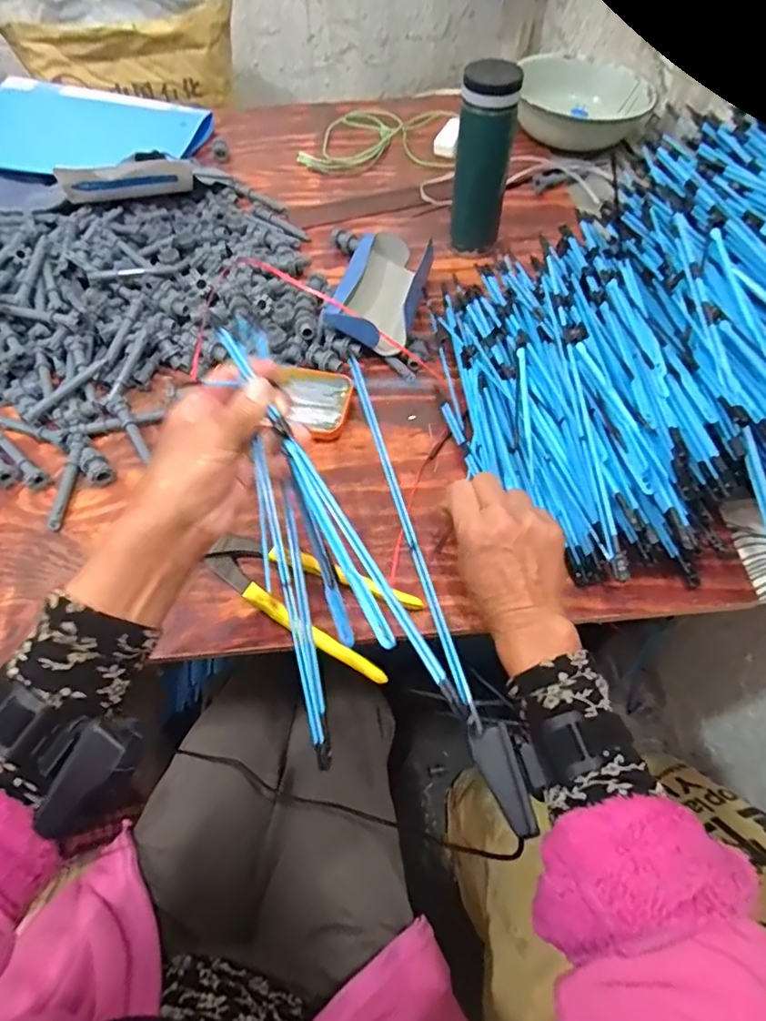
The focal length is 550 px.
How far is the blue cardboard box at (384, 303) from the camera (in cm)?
61.2
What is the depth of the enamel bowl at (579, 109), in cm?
83.3
